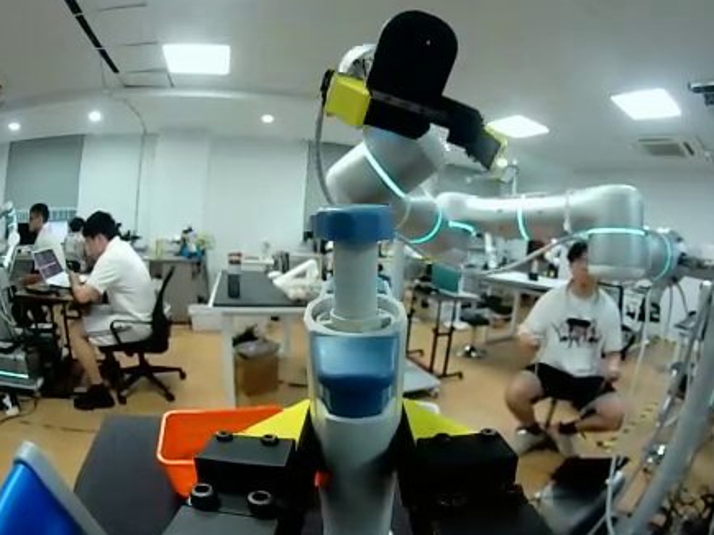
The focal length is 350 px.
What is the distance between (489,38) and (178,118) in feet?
12.408

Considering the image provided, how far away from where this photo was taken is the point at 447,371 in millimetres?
2944

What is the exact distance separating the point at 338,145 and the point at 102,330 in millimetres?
4717

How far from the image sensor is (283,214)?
17.520 feet

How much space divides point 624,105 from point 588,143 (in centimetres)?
187.5

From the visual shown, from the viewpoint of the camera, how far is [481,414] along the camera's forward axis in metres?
2.162

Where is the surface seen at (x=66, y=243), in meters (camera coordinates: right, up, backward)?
(-3.338, 0.290, -2.975)

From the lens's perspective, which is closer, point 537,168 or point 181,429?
point 181,429

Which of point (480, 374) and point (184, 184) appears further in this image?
point (184, 184)

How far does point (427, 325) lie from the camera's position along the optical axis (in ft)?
14.319

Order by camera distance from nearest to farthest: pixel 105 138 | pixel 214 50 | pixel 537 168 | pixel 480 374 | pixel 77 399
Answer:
1. pixel 77 399
2. pixel 214 50
3. pixel 480 374
4. pixel 105 138
5. pixel 537 168

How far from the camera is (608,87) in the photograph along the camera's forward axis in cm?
231.3

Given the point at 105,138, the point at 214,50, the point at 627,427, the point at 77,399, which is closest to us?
the point at 77,399

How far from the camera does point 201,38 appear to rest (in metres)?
2.119

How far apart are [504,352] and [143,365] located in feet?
11.343

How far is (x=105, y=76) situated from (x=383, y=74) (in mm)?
3690

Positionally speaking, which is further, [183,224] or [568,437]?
[183,224]

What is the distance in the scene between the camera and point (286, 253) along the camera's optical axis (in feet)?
9.566

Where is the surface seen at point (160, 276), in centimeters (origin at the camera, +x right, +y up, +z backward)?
(-219.4, -9.5, -345.0)

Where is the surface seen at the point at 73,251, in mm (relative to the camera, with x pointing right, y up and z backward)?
(-3223, 192, -2992)

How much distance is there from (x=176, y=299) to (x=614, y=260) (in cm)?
393.4

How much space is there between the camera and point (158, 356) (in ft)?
8.552

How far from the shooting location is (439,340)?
3743 millimetres
